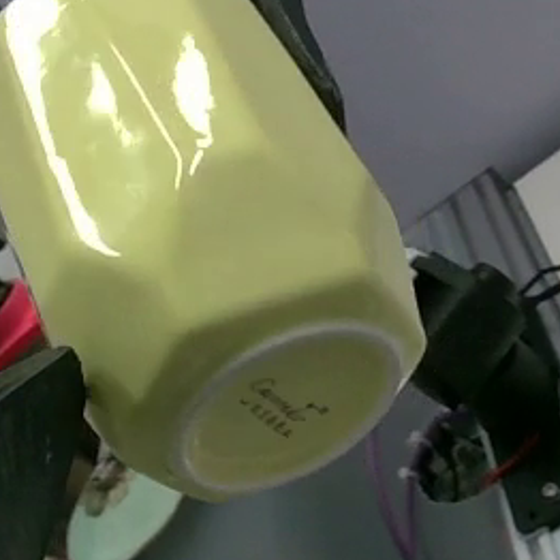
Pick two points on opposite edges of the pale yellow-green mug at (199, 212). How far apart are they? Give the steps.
True size ≈ 6.8 cm
Opposite edges: (34, 297), (343, 139)
Apparent size = sqrt((343 - 34)^2 + (297 - 139)^2) = 347 px
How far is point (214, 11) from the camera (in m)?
0.188
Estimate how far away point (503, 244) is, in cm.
75.7
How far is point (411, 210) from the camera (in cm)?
86.8
